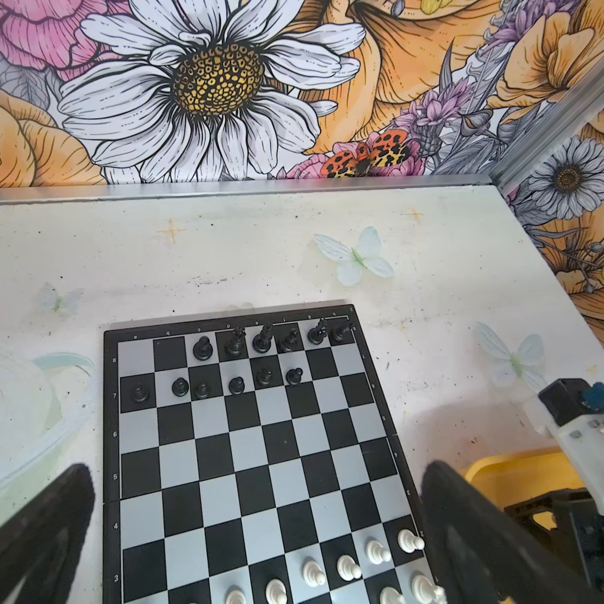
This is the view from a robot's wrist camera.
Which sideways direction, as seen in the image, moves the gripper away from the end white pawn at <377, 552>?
left
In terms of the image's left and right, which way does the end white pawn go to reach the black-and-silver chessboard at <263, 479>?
left
